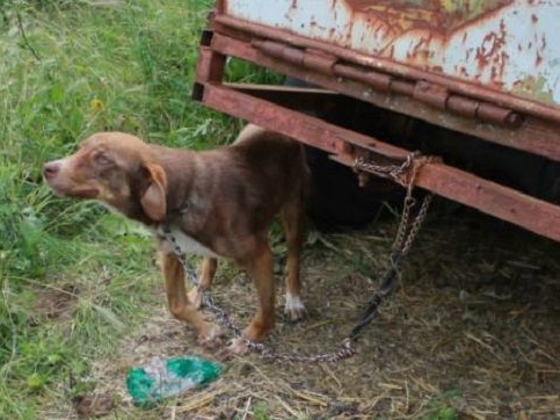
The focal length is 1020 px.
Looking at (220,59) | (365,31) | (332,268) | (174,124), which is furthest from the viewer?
(174,124)

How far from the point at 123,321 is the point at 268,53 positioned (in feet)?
4.82

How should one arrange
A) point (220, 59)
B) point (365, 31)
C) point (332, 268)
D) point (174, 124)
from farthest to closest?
point (174, 124)
point (332, 268)
point (220, 59)
point (365, 31)

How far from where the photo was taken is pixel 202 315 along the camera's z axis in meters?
4.93

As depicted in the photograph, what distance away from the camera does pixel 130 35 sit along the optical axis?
7.21m

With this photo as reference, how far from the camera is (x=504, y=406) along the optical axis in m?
4.11

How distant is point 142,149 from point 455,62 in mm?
1421

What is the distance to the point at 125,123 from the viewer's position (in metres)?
6.28

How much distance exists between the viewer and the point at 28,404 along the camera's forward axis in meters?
4.13

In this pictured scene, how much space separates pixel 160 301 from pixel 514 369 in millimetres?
1727

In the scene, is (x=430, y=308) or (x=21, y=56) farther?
(x=21, y=56)

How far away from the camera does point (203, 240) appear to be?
433 centimetres

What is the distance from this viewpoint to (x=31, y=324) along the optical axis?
15.3ft

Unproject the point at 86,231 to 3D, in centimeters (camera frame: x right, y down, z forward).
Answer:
(-104, 12, 551)

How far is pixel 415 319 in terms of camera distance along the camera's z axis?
4822 millimetres

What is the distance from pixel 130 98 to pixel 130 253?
4.84 feet

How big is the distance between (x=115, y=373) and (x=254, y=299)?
0.94 meters

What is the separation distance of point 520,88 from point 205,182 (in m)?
1.61

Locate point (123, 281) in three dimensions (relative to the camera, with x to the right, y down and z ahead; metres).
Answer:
(-0.78, 0.36, 5.09)

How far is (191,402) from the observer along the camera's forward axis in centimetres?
412

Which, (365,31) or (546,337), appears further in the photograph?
(546,337)

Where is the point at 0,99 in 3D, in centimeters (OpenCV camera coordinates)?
(-164, -65, 602)

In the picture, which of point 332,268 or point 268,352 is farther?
point 332,268
